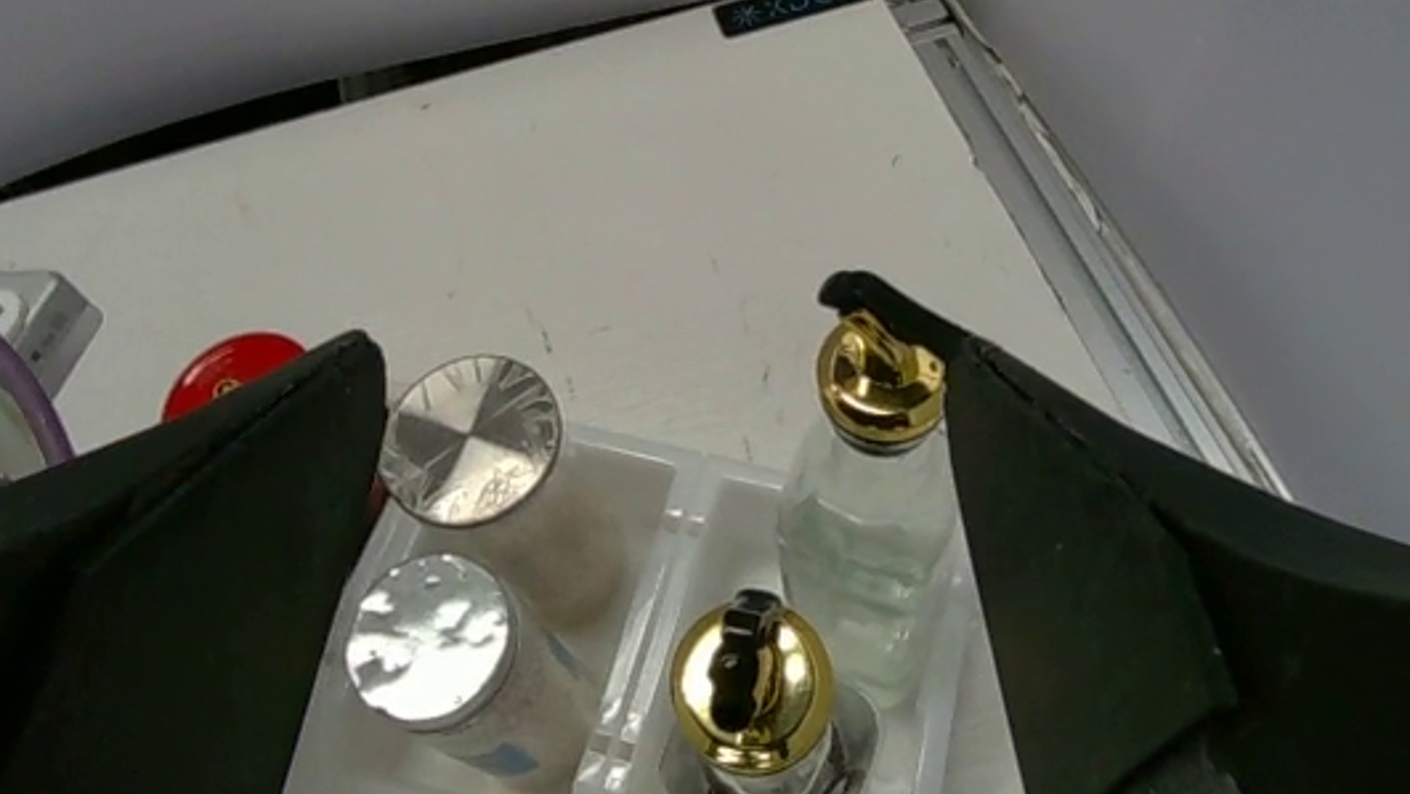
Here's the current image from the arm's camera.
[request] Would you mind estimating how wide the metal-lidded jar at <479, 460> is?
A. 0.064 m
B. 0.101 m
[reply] A. 0.064 m
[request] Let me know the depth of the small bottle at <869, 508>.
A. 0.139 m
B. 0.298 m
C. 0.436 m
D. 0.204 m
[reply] B. 0.298 m
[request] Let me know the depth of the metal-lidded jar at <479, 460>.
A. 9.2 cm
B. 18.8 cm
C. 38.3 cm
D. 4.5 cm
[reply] C. 38.3 cm
